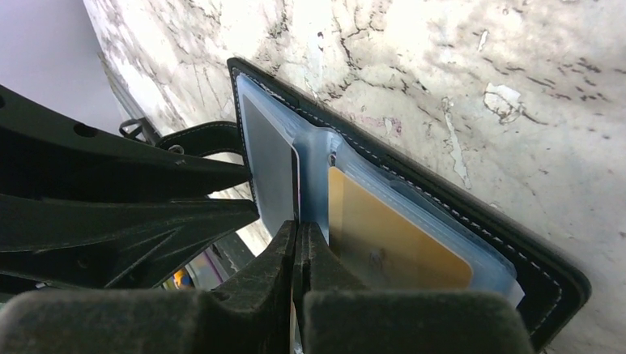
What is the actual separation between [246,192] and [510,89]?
0.632 ft

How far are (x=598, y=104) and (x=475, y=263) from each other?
0.148ft

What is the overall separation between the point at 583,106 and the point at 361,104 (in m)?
0.059

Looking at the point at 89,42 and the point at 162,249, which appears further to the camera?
the point at 89,42

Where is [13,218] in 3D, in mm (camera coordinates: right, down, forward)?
(-105, 14, 122)

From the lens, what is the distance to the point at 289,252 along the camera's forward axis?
105mm

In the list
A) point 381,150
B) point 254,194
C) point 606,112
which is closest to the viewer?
point 606,112

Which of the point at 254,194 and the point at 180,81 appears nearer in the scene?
the point at 254,194

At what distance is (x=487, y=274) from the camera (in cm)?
8.7

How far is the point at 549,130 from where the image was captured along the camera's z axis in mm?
68

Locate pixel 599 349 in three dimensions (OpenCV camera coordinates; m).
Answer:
(0.065, 0.039, 0.077)

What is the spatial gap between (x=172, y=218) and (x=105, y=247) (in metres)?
0.037

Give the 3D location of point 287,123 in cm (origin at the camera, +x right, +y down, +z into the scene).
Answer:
(-1.0, -2.0, 13.4)

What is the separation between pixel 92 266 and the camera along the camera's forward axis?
0.159m

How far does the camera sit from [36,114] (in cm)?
14.8

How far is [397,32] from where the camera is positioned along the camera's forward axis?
3.45 inches

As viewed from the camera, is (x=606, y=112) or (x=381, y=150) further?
(x=381, y=150)

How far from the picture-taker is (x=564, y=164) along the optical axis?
0.223ft

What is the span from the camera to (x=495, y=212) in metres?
0.086

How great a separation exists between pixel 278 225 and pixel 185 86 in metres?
0.139

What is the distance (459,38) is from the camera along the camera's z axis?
2.96 inches

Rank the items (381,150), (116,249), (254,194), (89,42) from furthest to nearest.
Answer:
1. (89,42)
2. (254,194)
3. (116,249)
4. (381,150)

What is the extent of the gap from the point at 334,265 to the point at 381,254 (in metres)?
0.029
